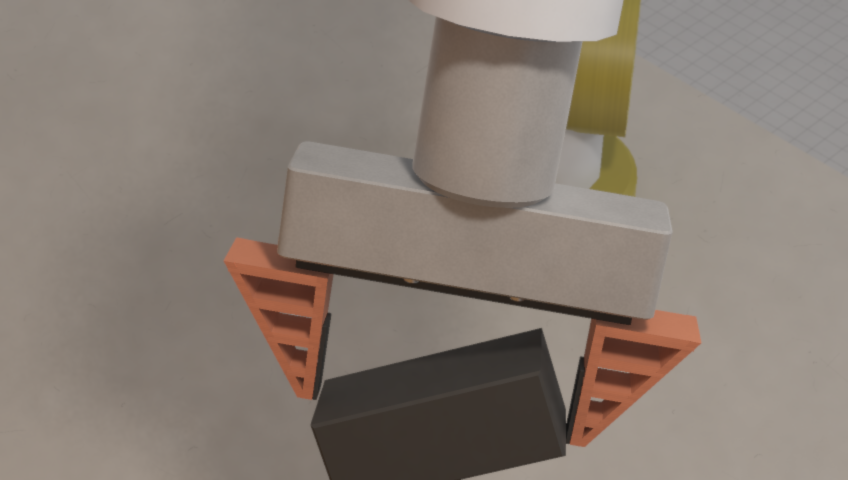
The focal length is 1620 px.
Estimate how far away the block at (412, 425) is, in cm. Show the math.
Actual size ≈ 8.2 cm
Edge pixels: (319, 448), (560, 390)
Apparent size = √((560 − 319)² + (448 − 390)²) = 248 px
Depth = focal length × actual size ÷ apparent size = 1620 × 8.2 ÷ 248 = 53.6 cm
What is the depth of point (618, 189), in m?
1.008
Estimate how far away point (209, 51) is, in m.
1.168
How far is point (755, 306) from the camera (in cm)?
98.4
